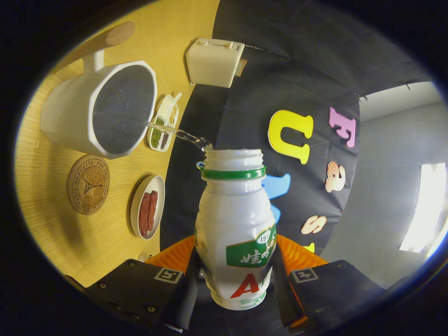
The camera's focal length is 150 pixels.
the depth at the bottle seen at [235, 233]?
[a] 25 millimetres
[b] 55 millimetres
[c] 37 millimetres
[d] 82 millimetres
[d] 82 millimetres
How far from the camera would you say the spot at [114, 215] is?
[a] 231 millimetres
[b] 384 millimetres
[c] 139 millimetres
[a] 231 millimetres
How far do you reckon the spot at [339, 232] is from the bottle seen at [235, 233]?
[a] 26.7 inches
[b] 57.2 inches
[b] 57.2 inches
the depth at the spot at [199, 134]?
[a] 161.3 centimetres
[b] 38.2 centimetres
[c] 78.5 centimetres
[c] 78.5 centimetres
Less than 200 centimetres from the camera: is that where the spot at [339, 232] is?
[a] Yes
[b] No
[a] Yes
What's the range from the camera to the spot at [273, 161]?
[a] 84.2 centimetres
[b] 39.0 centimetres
[a] 84.2 centimetres
